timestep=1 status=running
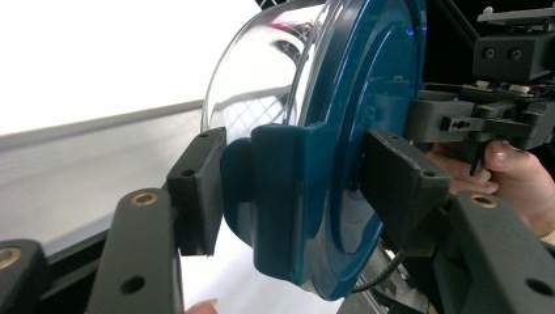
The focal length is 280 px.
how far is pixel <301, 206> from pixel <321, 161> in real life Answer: roughly 1.6 cm
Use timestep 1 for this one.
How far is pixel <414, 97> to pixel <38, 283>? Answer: roughly 19.7 cm
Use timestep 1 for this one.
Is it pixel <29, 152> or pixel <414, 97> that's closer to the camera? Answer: pixel <414, 97>
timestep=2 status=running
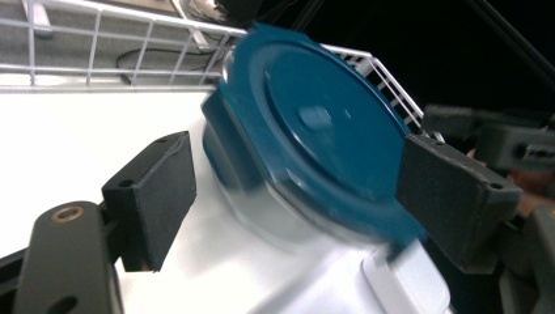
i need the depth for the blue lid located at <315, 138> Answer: roughly 13.7 cm
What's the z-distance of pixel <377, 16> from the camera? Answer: roughly 121.4 cm
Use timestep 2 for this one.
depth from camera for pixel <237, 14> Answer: roughly 180.7 cm
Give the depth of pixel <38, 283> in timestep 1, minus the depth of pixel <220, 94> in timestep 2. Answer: -6.7 cm
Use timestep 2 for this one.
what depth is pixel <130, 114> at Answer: roughly 17.8 cm
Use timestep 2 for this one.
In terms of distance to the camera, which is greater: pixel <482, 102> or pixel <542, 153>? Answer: pixel <482, 102>
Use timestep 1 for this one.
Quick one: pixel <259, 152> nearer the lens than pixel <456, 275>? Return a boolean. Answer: false
